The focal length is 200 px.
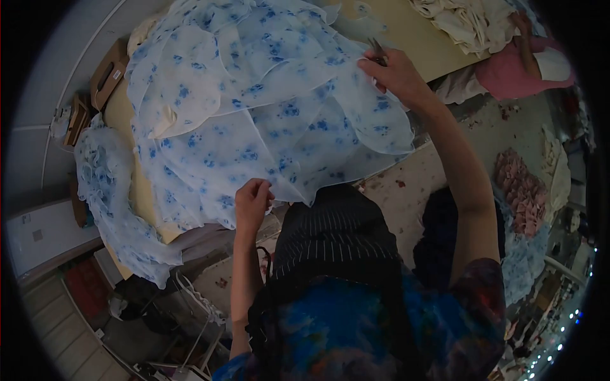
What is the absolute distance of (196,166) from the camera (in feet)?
1.429

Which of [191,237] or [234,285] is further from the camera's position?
[191,237]

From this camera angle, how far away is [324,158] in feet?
1.828

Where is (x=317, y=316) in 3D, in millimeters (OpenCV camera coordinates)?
(17, 138, 198)

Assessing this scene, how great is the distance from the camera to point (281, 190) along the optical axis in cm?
54.0

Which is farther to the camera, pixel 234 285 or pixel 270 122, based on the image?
pixel 270 122

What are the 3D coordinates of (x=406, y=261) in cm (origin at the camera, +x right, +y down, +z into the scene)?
(86.0, 52.5, 139.8)

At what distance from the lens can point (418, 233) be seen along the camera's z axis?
4.320ft

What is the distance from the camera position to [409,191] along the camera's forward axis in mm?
1268

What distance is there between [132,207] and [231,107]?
674mm

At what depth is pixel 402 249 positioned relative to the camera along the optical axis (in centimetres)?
136.3

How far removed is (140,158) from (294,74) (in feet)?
1.755

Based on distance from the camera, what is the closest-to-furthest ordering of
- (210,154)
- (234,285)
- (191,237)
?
(234,285) → (210,154) → (191,237)

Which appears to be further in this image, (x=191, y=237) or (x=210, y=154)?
(x=191, y=237)

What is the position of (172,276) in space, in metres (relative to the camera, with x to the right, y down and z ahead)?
(-1.242, 0.753, 1.446)

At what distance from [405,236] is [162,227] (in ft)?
5.030

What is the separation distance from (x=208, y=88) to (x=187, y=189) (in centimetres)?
29.9

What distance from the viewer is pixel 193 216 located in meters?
0.548

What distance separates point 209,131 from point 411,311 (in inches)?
20.08

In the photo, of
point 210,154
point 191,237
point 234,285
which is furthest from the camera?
point 191,237

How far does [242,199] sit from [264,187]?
0.060 metres

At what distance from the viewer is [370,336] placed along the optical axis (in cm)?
15.7

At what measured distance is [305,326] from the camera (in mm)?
189
